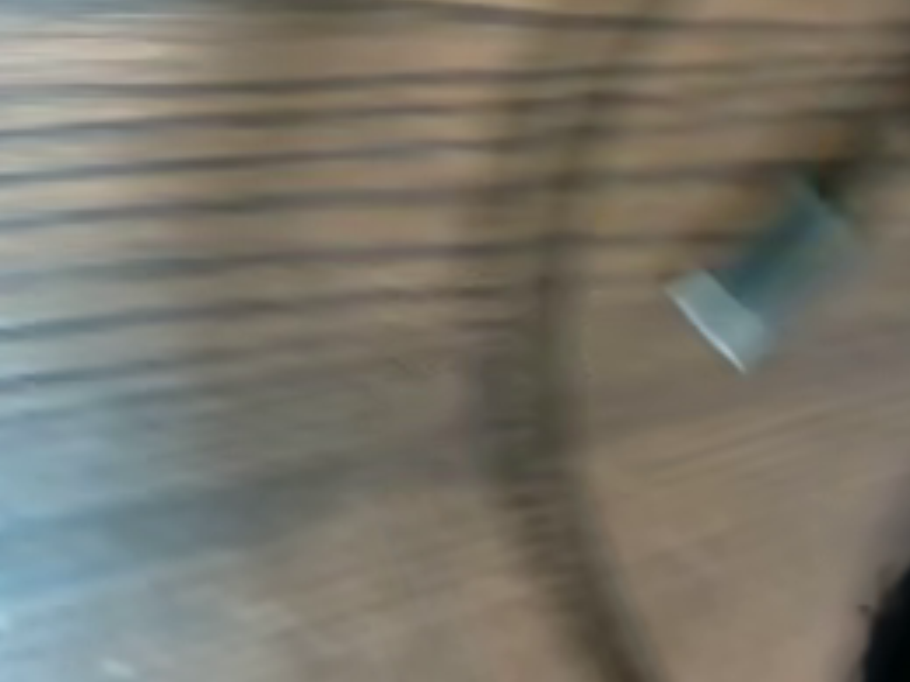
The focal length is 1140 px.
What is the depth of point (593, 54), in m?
0.143
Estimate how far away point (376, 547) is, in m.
0.157
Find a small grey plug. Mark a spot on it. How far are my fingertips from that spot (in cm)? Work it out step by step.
Where the fingertips would meet: pixel (363, 631), depth ≈ 9.5 cm
Small grey plug: pixel (757, 281), depth ≈ 17.9 cm
Ahead = object depth - fingertip depth = 17.9 - 9.5 = 8.4 cm
Right of the fingertips ≈ 6.1 cm
Down from the fingertips ≈ -2.5 cm
Total distance = √(ahead² + right² + down²) = √(8.4² + 6.1² + (-2.5)²) = 10.7 cm
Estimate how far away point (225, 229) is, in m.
0.125
